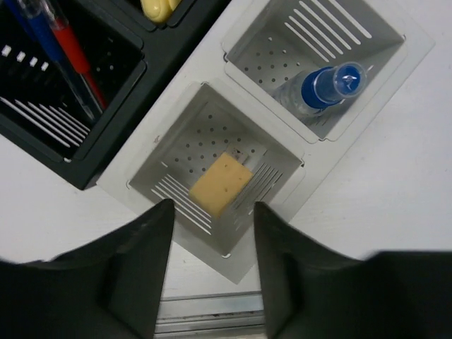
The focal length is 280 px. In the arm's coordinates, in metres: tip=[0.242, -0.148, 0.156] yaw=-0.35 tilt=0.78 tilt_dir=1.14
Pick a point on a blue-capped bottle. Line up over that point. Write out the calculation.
Blue-capped bottle: pixel (311, 92)
Going straight down, the gripper lands at: (208, 182)
Offset right in the image ≈ 0.058 m
Offset up in the image ≈ 0.064 m
Image right, in the arm's axes = (cos(yaw), sin(yaw)) = (cos(-0.35), sin(-0.35)) = (0.939, -0.343)
Image up, in the arm's axes = (-sin(yaw), cos(yaw)) = (0.343, 0.939)
Move = offset right · image right + offset up · image up = 0.058 · (0.939, -0.343) + 0.064 · (0.343, 0.939) = (0.076, 0.040) m
Target = tip + move = (0.242, -0.148) + (0.076, 0.040) = (0.318, -0.108) m
Distance to move = √(0.076² + 0.040²) = 0.086 m
Lined up to begin with (within 0.02 m)? 0.086 ≥ 0.02, so no
